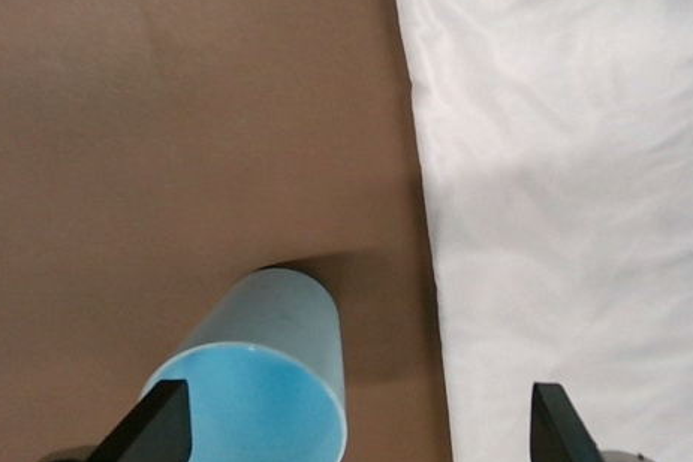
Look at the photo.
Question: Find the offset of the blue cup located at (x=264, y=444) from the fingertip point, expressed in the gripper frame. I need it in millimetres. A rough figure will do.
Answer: left: 48 millimeters, down: 52 millimeters, forward: 84 millimeters

